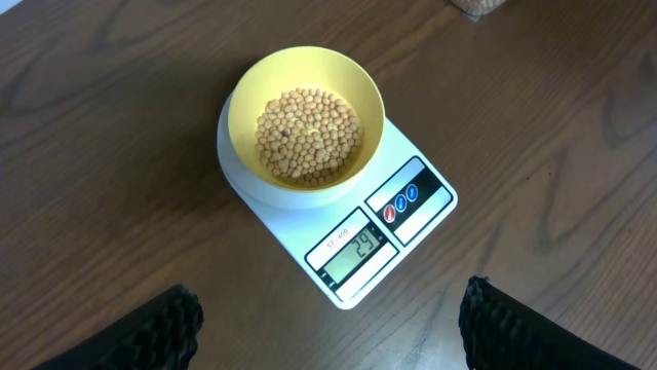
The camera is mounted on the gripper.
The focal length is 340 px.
Prompt: For the fingers to point straight at the pale yellow bowl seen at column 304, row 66, how much horizontal and vertical travel is needed (metres)?
Response: Left by 0.022 metres / up by 0.039 metres

Prompt: How far do I shift left or right to line up with the white scale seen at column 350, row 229 (metres)?
Response: Right by 0.018 metres

Prompt: Tell me how much farther the gripper must advance to line up with the pale yellow bowl. In metres, please.
Response: 0.225 metres

Prompt: What is the forward (approach-axis) distance from the jaw tips to the white scale (metres)?
Response: 0.179 metres

